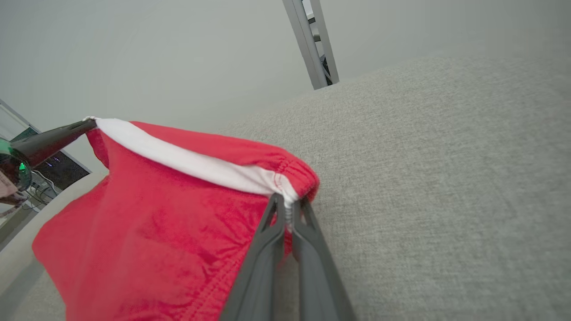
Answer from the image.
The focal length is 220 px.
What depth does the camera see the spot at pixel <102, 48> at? 54.8cm from the camera.
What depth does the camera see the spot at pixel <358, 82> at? 25.1cm from the camera.
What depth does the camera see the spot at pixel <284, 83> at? 56.0cm from the camera.
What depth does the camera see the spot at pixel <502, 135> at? 12.0cm from the camera.
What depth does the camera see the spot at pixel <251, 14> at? 46.6cm from the camera.
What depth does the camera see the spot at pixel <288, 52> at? 51.0cm from the camera.
